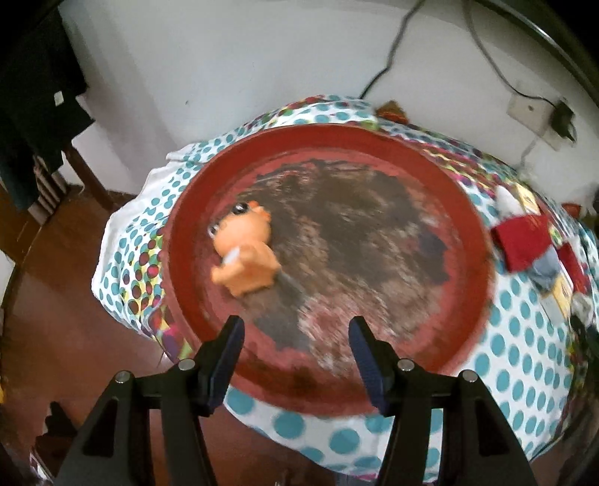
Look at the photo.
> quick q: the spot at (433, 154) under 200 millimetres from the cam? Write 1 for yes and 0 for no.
0
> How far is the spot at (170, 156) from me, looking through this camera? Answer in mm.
550 millimetres, roughly.
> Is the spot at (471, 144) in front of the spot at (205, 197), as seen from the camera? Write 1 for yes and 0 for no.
0
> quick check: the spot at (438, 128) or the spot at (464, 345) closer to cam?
The spot at (464, 345) is nearer the lens.
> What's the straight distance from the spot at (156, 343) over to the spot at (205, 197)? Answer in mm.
Roughly 815 millimetres in a straight line.
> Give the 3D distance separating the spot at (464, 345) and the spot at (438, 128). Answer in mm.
Somewhere around 416 millimetres.
